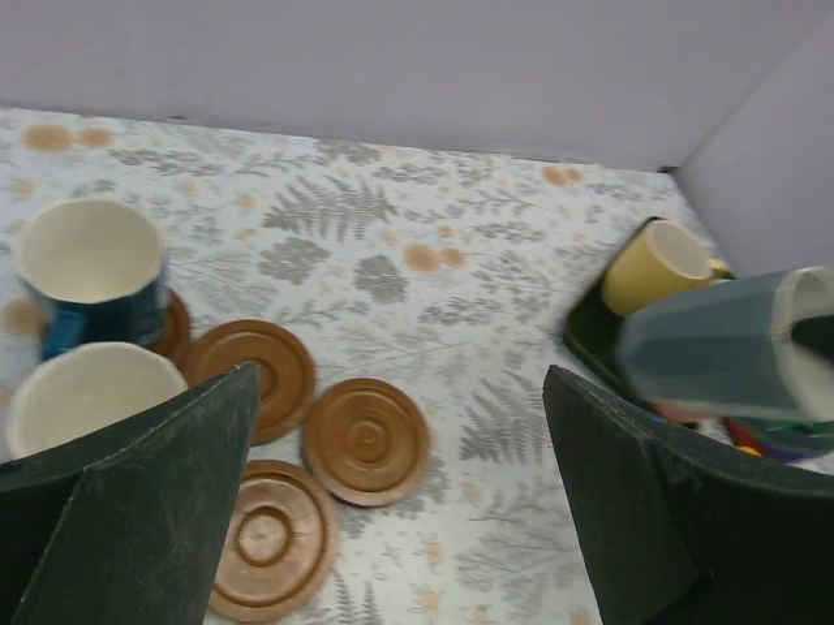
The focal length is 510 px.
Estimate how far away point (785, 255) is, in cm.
72.3
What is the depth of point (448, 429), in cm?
46.6
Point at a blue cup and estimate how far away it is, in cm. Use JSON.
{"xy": [91, 259], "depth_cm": 35.1}
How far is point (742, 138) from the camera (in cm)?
77.1
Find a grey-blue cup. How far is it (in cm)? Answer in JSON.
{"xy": [710, 350], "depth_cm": 28.2}
